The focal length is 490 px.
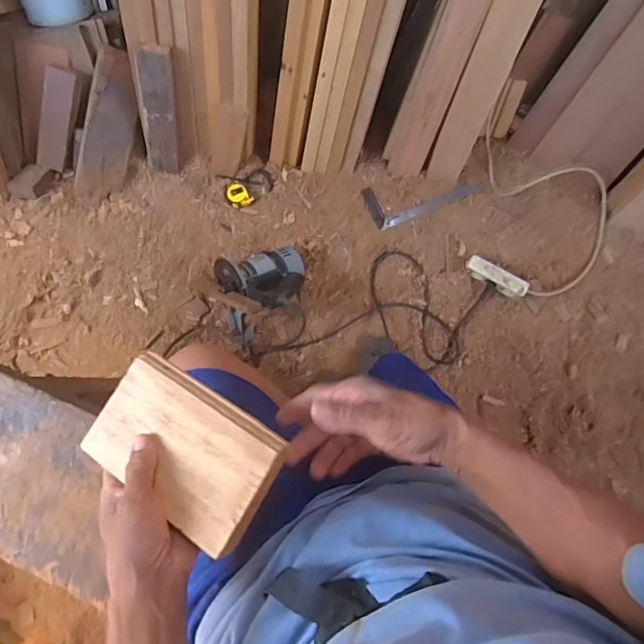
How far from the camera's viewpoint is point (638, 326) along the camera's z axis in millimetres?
1366

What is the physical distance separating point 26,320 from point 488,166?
1316 millimetres

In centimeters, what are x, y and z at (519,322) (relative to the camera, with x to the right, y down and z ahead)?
(51.6, -0.9, 131.4)

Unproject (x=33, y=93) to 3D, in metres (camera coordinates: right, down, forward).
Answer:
(-0.747, -0.595, 1.155)

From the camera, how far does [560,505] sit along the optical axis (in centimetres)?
42.3

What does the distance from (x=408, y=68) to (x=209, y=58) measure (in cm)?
56.4

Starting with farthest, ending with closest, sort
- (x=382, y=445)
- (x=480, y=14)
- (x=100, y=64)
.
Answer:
(x=100, y=64)
(x=480, y=14)
(x=382, y=445)

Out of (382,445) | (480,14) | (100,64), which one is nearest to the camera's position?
(382,445)

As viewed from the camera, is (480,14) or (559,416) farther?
(559,416)

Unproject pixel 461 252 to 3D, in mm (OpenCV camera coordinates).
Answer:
(379, -198, 1332)

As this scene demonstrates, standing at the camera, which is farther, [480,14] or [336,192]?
[336,192]

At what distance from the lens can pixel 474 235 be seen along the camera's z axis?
1355mm

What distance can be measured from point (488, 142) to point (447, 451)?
3.933 ft

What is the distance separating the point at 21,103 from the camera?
118.7 cm

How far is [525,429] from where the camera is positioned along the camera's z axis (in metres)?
1.277

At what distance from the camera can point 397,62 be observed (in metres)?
1.312

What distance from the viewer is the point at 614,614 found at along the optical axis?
0.407m

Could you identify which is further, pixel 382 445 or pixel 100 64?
pixel 100 64

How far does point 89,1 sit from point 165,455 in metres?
1.326

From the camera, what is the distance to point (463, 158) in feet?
4.146

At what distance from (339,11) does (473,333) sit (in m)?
0.844

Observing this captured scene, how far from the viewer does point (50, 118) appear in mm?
1196

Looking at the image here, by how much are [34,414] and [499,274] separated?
107.6cm
